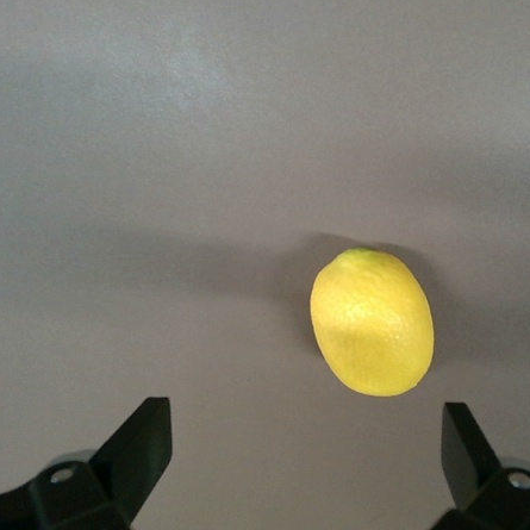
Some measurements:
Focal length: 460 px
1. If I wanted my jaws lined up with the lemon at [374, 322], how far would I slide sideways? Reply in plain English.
Approximately 1.1 inches right.
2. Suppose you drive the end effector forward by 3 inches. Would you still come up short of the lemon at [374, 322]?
nope
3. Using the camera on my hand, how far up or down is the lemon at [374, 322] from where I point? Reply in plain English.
I'd say 0.9 inches up.
